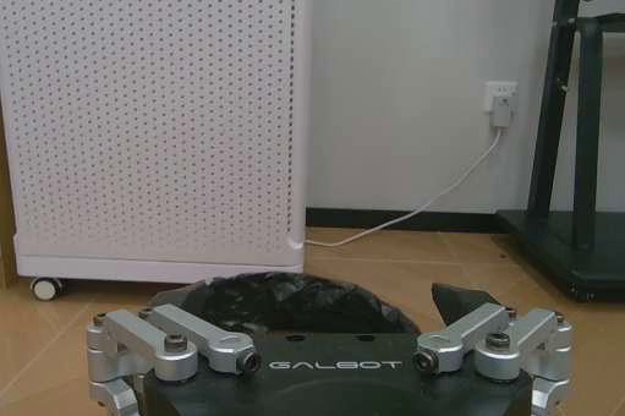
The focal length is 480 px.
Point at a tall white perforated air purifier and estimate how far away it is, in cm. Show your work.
Pixel: (151, 0)
Opposite edges: (0, 81), (307, 81)
Span in pixels = 307 - 0 = 307 px
Physical span ~ 54.6 cm
Depth = focal length * physical span / span in pixels = 480 * 54.6 / 307 = 85.4 cm
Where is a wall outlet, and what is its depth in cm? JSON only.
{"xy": [495, 88], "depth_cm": 131.0}
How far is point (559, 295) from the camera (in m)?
1.030
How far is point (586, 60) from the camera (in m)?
1.034
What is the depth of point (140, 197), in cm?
88.8
